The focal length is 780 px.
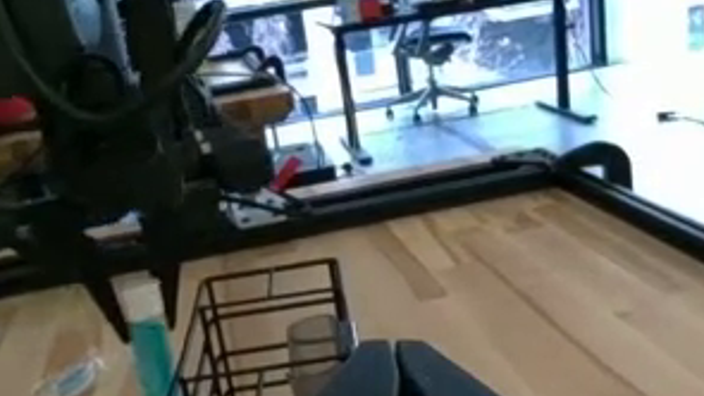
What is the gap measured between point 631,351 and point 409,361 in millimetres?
413

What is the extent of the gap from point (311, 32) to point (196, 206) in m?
4.043

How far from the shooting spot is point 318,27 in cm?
410.8

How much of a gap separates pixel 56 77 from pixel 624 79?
15.215 ft

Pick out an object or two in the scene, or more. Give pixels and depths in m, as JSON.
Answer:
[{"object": "station", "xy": [268, 363], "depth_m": 0.512}]

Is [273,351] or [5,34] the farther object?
[273,351]

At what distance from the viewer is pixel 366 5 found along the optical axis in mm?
4091

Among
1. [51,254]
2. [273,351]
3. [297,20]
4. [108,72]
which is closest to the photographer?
[108,72]

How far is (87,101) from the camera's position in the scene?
36.6cm

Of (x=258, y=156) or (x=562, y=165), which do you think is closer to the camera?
(x=258, y=156)

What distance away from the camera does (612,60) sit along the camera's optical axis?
15.942 ft

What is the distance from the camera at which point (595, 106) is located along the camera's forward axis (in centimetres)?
423.8

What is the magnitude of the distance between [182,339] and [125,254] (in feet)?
0.647

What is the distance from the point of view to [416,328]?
538 mm

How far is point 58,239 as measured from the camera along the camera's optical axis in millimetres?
423

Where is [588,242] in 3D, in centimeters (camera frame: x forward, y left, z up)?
(64.1, -19.3, -3.7)

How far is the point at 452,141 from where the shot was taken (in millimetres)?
3781

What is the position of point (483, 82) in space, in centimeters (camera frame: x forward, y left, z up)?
(448.8, -74.0, 65.1)
